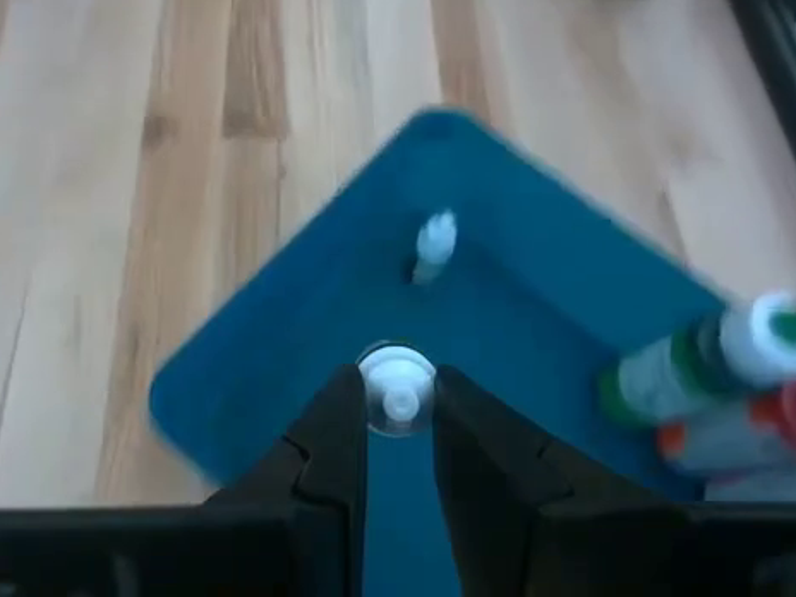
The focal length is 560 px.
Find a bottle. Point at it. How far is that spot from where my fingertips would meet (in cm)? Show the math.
Where the fingertips would meet: at (396, 386), depth ≈ 10.9 cm
Bottle: at (755, 349), depth ≈ 18.8 cm
Ahead = object depth - fingertip depth = 18.8 - 10.9 = 7.9 cm
Right of the fingertips ≈ 13.0 cm
Down from the fingertips ≈ 0.1 cm
Total distance = √(ahead² + right² + down²) = √(7.9² + 13.0² + 0.1²) = 15.2 cm
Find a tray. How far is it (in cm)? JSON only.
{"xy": [556, 294], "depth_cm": 28.8}
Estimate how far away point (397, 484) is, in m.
0.248
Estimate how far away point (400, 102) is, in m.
0.336
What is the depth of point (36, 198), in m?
0.286
